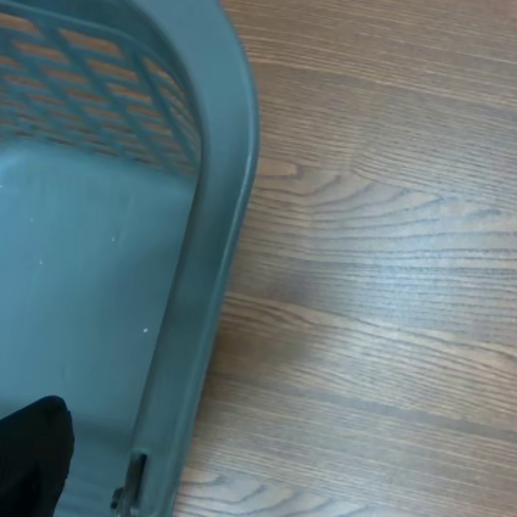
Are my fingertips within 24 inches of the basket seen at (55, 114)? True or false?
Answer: true
